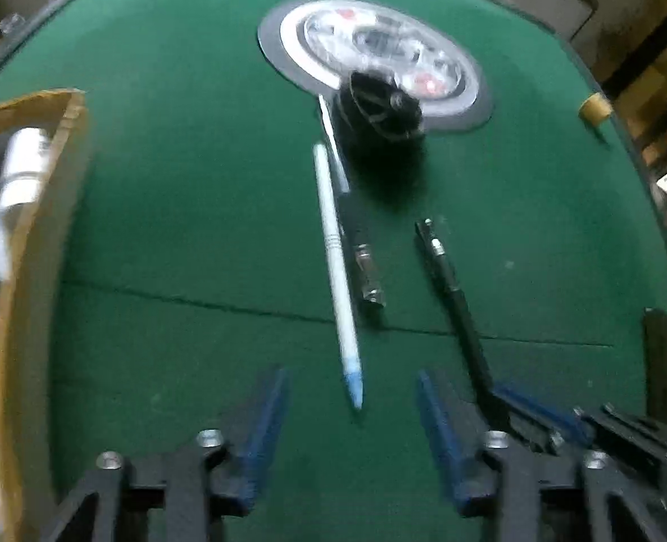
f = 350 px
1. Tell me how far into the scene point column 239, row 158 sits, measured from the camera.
188 mm
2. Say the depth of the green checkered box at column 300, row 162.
no green checkered box in view
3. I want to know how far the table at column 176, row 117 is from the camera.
191 mm
